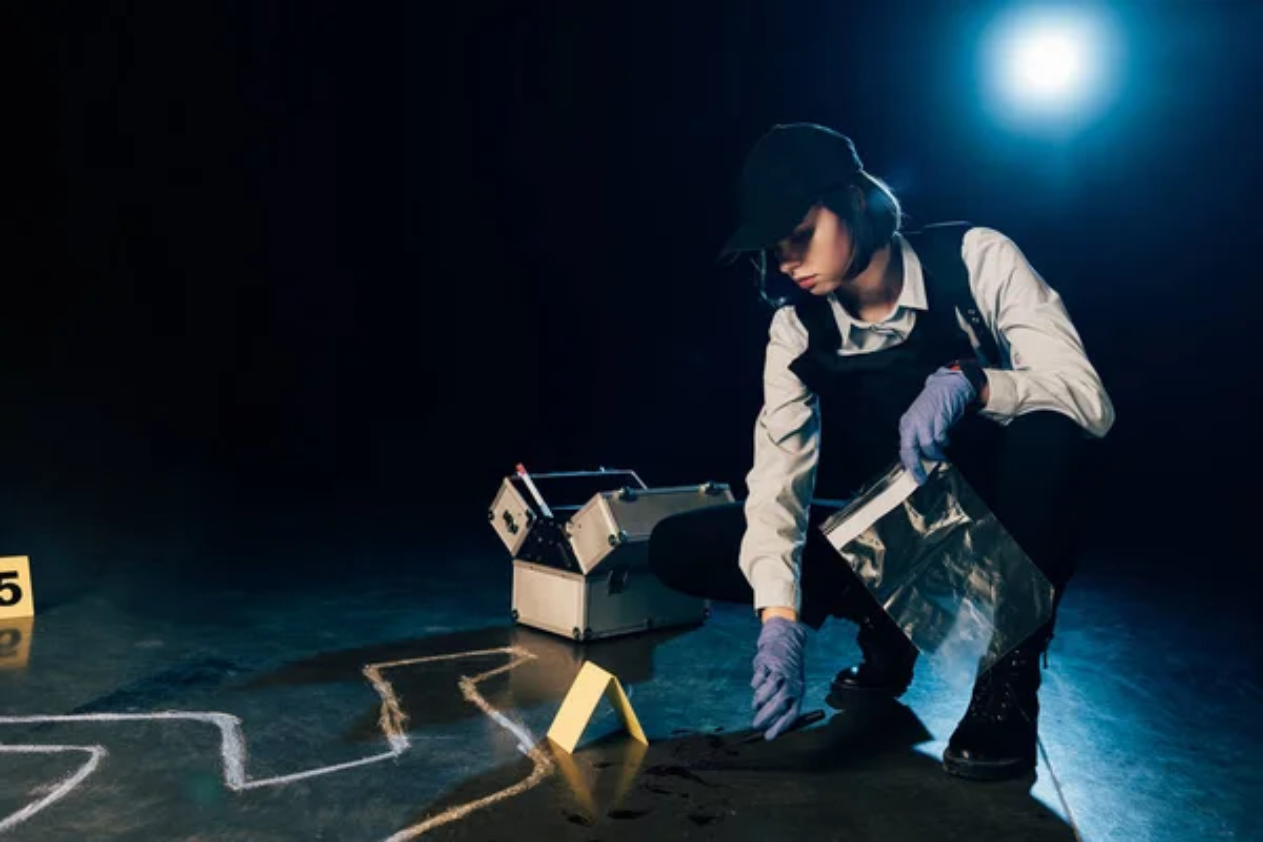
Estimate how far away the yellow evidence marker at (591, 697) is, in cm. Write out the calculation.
Edges: (546, 735), (646, 735)
Physical size parallel to the image plane ≈ 21.4 cm
Apparent size = 646 - 546 = 100 px
Focal length ≈ 1070 px
Distance = focal length * physical size / apparent size = 1070 * 21.4 / 100 = 229.0 cm
